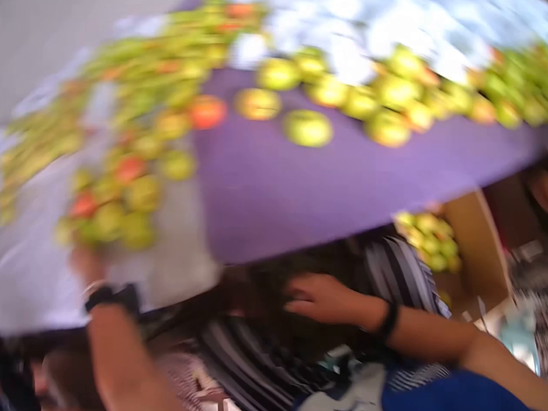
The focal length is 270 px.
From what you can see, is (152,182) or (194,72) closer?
(152,182)

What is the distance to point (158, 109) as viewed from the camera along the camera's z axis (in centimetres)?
49.4

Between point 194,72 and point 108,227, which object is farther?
point 194,72

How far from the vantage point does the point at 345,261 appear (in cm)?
70.1

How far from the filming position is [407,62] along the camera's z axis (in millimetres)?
401

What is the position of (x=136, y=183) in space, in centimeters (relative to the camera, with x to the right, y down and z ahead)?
(-25.4, -4.1, 44.5)

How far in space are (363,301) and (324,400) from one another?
15.4cm

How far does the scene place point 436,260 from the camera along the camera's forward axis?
0.708 m

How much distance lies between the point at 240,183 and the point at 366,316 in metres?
0.283

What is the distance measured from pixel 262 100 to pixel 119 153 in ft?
0.978

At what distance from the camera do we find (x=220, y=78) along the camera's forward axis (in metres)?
0.524

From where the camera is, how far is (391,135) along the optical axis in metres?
0.408

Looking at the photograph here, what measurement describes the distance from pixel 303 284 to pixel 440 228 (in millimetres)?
605

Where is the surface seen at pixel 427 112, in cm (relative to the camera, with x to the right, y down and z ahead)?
(27.5, -16.9, 39.9)

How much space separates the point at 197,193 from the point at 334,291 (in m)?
0.273

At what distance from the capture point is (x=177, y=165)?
0.460 meters

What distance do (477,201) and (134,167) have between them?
2.706 feet

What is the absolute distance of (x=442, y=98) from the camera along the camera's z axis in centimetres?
40.0

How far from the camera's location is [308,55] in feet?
1.463

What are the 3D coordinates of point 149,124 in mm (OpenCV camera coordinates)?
(-257, -166, 483)
